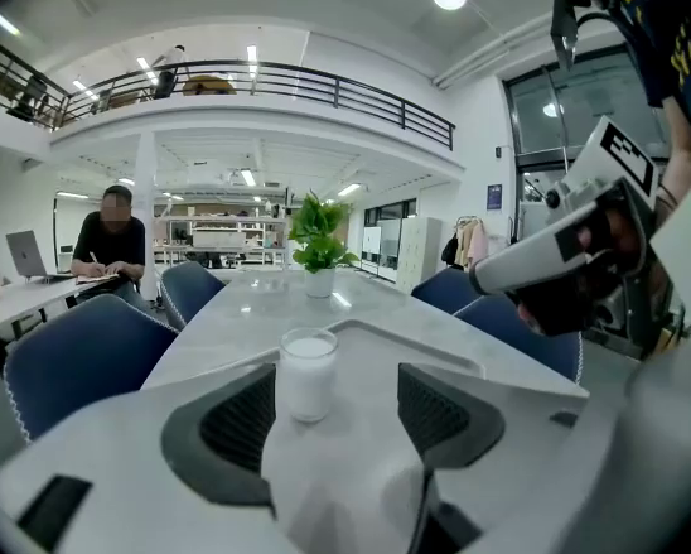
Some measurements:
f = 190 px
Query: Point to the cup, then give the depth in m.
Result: <307, 371>, 0.15 metres
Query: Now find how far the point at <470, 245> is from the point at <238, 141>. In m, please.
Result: 4.32 metres
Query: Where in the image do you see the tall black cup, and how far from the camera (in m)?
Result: tall black cup not visible
